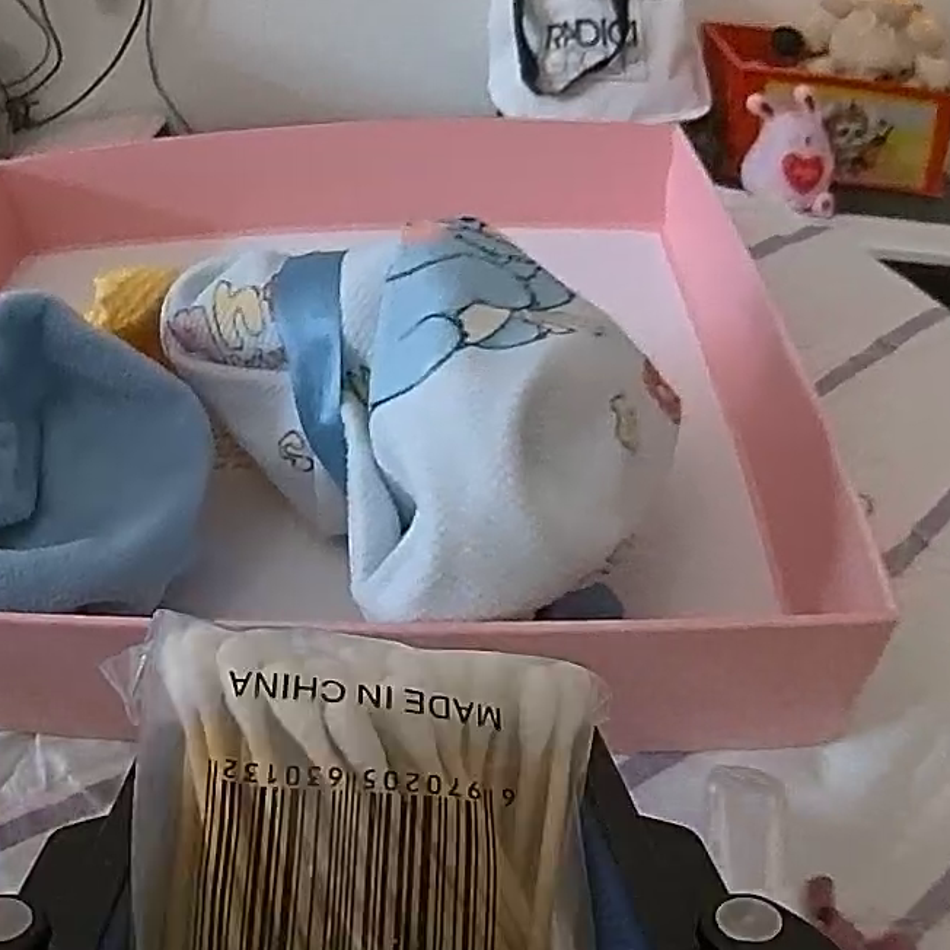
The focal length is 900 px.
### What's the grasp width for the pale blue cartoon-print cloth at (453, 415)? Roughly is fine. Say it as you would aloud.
three inches

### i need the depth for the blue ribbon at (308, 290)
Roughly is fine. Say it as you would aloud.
eight inches

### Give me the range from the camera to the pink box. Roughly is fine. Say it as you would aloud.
seven inches

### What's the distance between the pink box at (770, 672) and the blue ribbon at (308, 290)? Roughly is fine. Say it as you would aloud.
five inches

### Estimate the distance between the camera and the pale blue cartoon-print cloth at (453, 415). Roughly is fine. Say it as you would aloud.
seven inches

